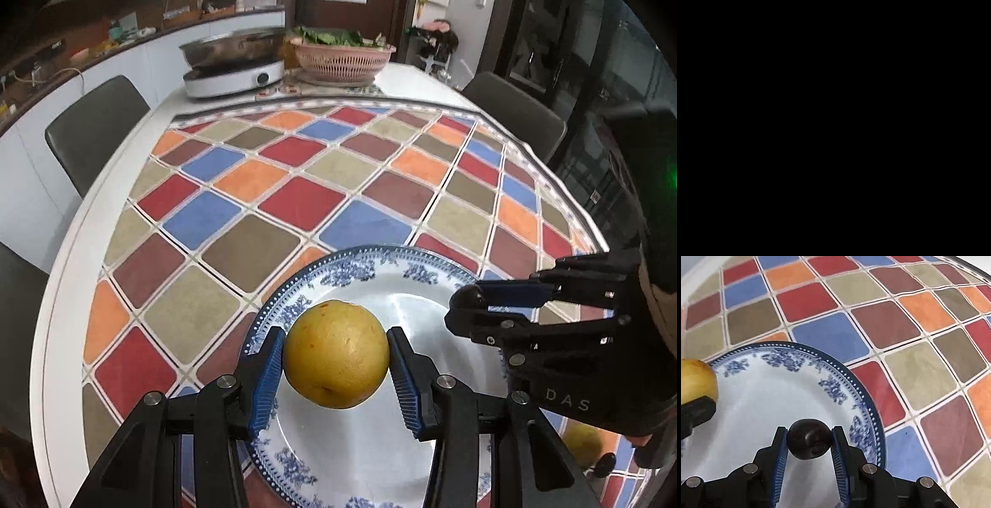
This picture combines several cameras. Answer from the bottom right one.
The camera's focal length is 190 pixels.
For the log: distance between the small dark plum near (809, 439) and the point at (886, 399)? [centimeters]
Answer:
9.9cm.
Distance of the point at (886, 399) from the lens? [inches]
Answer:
7.2in.
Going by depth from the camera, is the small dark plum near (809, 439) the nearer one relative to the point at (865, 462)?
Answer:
No.
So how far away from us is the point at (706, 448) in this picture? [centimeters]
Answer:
15.1cm.
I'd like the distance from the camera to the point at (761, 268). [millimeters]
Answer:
280mm.
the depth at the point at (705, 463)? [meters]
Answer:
0.144m.
